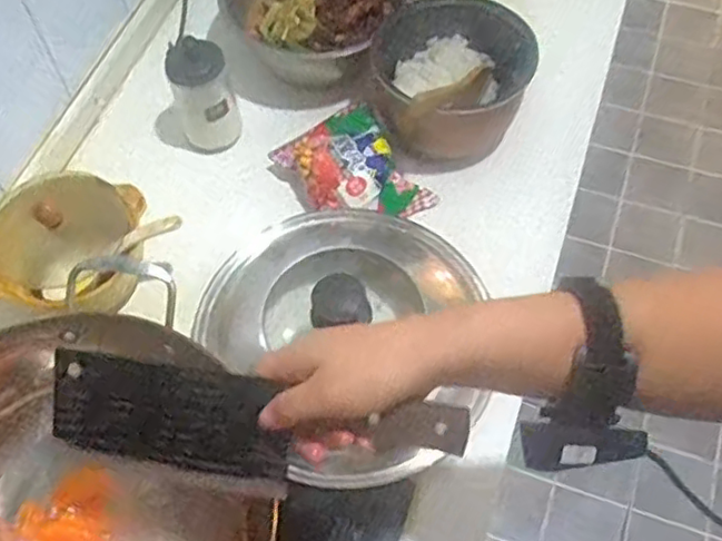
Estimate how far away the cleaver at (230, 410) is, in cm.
46.9
